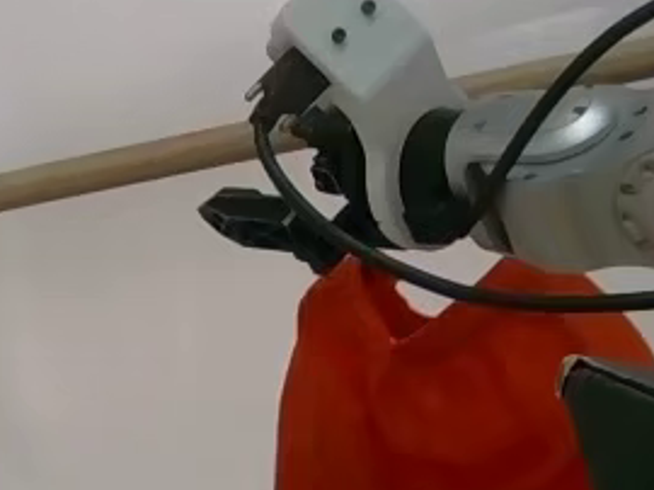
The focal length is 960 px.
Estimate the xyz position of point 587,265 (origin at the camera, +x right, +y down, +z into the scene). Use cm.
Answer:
(9.7, 0.9, 38.4)

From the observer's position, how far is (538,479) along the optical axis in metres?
0.625

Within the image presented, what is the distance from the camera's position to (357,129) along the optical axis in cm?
40.6

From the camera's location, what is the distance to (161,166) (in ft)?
2.172

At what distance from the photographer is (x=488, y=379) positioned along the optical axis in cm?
65.1

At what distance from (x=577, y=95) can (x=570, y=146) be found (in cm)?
2.6

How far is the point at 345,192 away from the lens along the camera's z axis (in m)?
0.430

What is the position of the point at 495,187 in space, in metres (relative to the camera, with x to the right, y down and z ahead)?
(0.060, -0.020, 0.369)

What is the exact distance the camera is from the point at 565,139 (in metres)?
0.363

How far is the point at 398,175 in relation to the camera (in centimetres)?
40.8

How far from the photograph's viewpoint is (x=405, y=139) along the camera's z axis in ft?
1.332

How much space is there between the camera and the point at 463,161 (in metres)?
0.389

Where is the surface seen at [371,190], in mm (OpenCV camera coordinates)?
(17, -22, 411)
